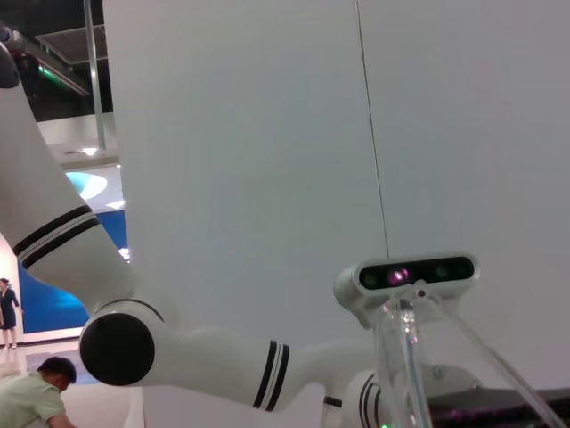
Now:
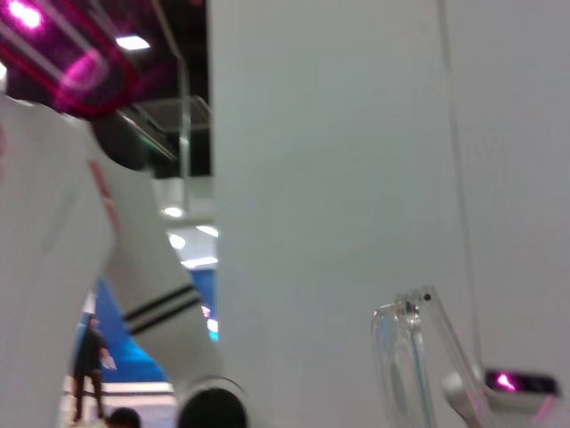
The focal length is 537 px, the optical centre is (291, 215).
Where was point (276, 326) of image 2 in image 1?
[190, 252]
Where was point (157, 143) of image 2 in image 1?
[63, 76]
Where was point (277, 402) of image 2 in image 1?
[197, 325]
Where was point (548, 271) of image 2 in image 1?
[449, 176]
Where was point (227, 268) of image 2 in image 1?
[134, 197]
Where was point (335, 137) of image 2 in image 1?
[237, 52]
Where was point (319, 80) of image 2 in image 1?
out of view
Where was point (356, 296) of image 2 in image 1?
[269, 215]
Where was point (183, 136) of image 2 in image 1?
[93, 69]
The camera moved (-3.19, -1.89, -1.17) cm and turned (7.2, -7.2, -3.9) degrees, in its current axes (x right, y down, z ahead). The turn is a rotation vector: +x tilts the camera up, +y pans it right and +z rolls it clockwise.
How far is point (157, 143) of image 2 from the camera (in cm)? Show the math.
In image 1: (63, 76)
Lens distortion: small
Without the rotation = (63, 76) rotated by (-7.2, 7.2, 3.9) degrees = (150, 139)
Disparity in x = 150 − 157 = -7 px, too small to triangulate
Depth by eye ≈ 571.1 cm
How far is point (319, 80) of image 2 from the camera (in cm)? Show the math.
In image 1: out of view, so can't triangulate
Depth by eye ≈ 84.8 cm
